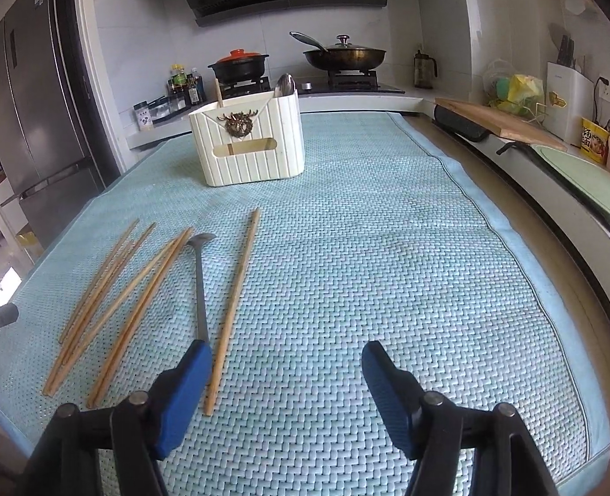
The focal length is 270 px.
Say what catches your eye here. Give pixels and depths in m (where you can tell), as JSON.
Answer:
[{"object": "spoon", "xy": [200, 283], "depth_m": 0.228}, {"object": "single chopstick", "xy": [235, 301], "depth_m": 0.213}, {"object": "cutting board", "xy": [497, 120]}, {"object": "holder", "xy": [252, 146], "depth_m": 0.369}]

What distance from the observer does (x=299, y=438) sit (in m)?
0.129

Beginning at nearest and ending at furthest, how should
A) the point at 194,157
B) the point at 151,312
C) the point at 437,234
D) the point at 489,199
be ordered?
the point at 151,312 < the point at 437,234 < the point at 489,199 < the point at 194,157

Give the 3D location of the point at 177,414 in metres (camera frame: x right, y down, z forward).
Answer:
(-0.039, 0.052, 0.066)

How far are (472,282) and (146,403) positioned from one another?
9.87 inches

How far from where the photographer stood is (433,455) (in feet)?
0.151

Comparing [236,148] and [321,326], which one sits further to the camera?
[236,148]

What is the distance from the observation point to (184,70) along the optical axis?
1093 mm

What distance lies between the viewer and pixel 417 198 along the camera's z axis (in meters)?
0.327

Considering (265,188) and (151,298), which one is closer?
(151,298)

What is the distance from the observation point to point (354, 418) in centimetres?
13.6

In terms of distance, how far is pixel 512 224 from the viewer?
0.895ft

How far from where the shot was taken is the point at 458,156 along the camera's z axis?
1.467ft

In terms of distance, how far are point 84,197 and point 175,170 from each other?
772 millimetres

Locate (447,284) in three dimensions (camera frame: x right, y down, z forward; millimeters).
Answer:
(125, 29, 213)

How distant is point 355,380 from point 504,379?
11.3 centimetres

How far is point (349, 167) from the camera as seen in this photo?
16.05 inches

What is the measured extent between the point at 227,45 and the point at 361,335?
1439 millimetres
